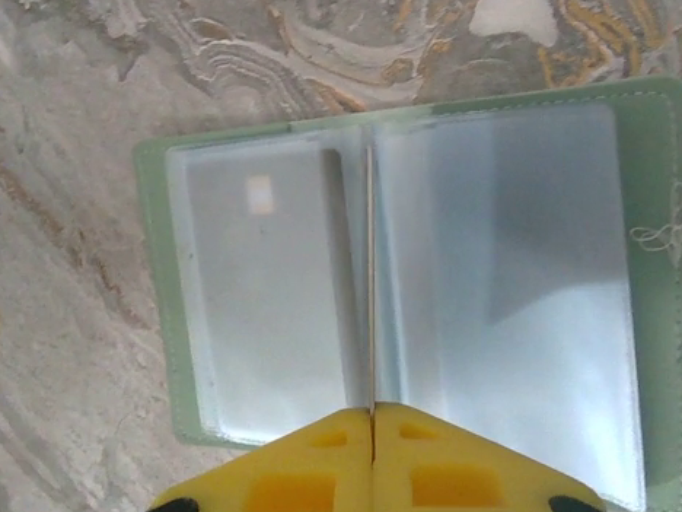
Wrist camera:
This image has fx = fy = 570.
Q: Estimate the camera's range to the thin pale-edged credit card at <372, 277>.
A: 16.2 cm
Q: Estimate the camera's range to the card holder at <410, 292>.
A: 15.7 cm
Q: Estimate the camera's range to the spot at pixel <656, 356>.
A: 13.2 cm
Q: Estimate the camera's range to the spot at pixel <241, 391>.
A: 19.4 cm
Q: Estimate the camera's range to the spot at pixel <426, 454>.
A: 7.5 cm
